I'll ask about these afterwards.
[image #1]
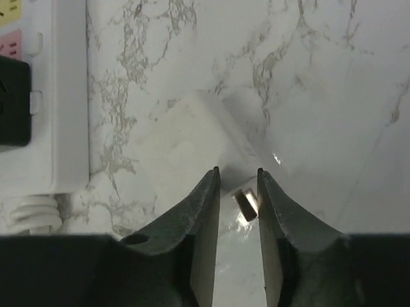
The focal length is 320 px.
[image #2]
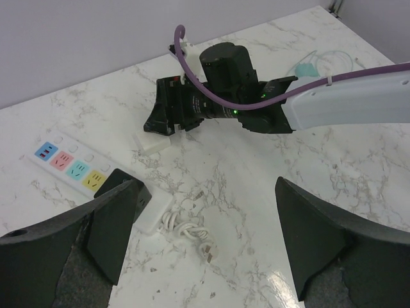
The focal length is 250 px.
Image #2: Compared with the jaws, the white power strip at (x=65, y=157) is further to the left in the image.
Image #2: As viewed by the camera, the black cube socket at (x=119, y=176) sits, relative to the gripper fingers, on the left.
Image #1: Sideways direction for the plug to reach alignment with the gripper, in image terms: right.
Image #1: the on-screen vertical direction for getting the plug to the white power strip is up
